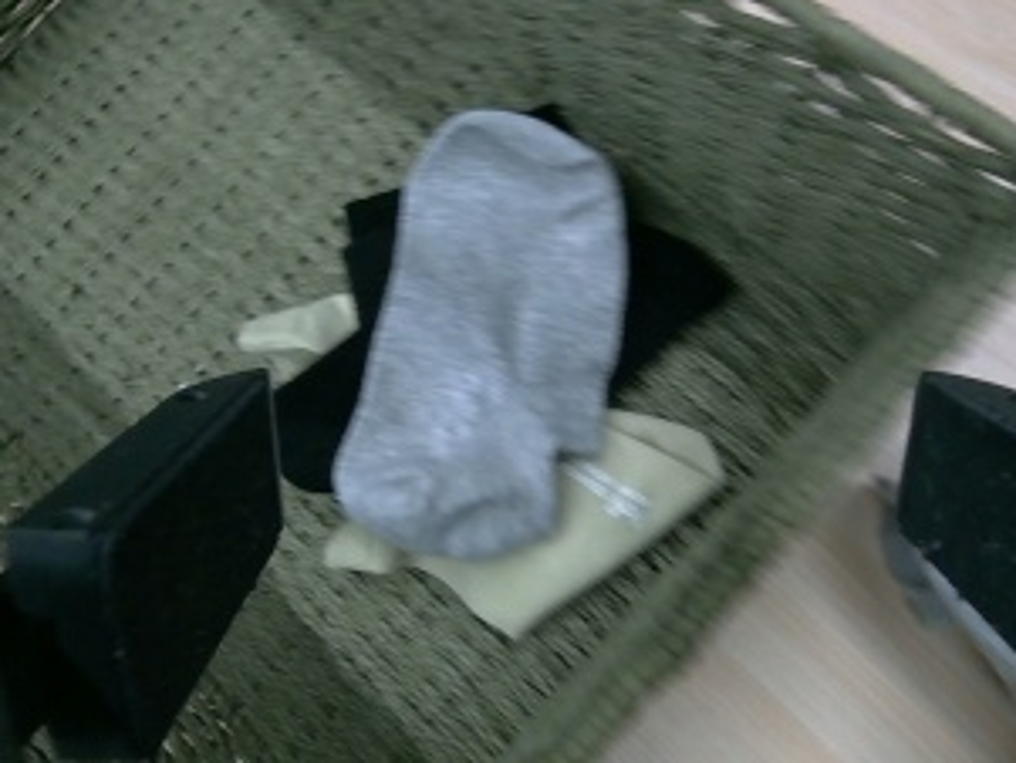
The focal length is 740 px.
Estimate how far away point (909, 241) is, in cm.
18.6
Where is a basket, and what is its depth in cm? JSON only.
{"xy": [106, 123], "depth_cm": 32.3}
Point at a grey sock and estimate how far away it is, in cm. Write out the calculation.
Location: (497, 322)
Edge pixels: (442, 554), (549, 125)
Size in the image = √((549 − 442)² + (554 − 125)²) = 442 px
Actual size ≈ 13.7 cm
Distance from the camera = focal length × actual size / size in the image = 740 × 13.7 / 442 = 22.9 cm
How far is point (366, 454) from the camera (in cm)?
21.7
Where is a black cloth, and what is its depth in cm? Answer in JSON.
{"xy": [676, 285], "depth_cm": 24.9}
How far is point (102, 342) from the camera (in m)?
0.30
